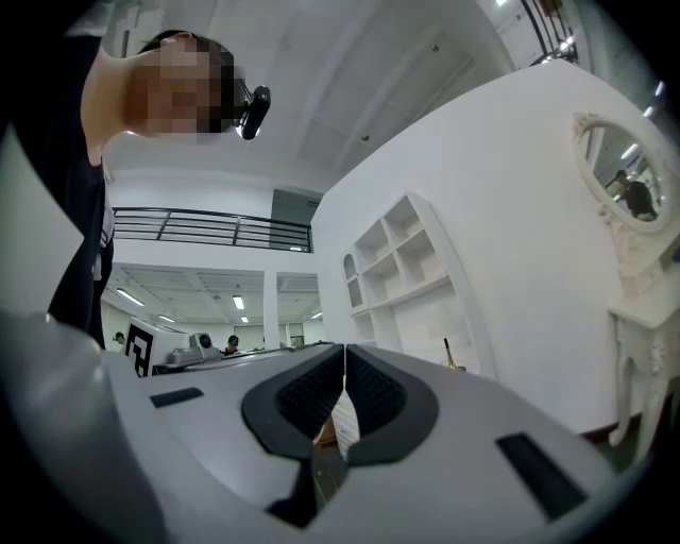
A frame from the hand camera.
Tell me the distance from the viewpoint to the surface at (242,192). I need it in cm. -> 320.6 cm
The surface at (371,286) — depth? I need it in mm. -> 1312 mm
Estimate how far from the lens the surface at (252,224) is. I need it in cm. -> 281.1 cm
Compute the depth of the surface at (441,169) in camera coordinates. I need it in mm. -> 983 mm
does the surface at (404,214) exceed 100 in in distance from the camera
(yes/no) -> No
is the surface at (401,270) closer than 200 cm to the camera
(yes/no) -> Yes
